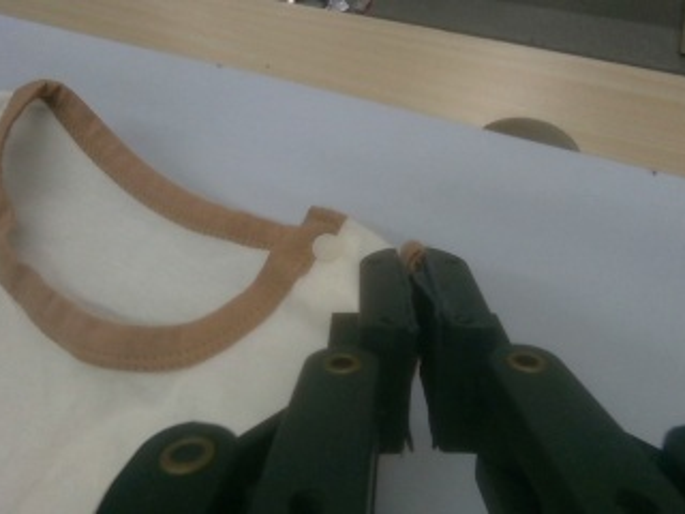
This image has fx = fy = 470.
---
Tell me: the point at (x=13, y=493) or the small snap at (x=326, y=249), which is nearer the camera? the point at (x=13, y=493)
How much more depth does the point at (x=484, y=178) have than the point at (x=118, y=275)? 2.5 cm
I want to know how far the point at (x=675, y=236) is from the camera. 15.5 cm
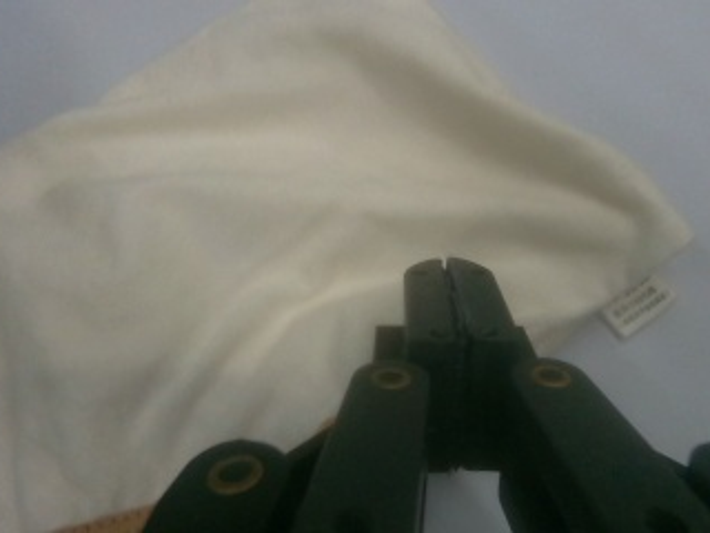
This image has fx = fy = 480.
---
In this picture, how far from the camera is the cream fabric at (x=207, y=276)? 10.6 cm
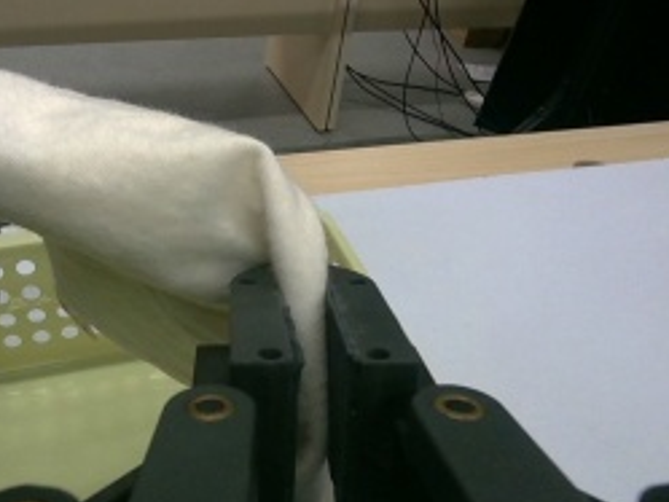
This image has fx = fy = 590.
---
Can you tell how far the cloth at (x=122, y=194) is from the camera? 10.8 cm
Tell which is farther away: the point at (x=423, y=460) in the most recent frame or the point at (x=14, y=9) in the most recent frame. the point at (x=14, y=9) in the most recent frame
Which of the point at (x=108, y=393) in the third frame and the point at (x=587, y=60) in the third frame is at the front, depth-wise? the point at (x=108, y=393) in the third frame
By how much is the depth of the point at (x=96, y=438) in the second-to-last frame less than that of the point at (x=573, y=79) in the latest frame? 146.0 cm
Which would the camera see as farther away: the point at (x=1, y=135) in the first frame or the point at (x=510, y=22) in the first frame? the point at (x=510, y=22) in the first frame
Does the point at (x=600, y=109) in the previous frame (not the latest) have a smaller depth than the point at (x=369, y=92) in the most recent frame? yes
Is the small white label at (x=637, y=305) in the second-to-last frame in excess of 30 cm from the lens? no
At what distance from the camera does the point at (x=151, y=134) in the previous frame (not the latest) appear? 12.8 cm
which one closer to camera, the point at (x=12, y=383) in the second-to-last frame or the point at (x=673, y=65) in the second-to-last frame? the point at (x=12, y=383) in the second-to-last frame
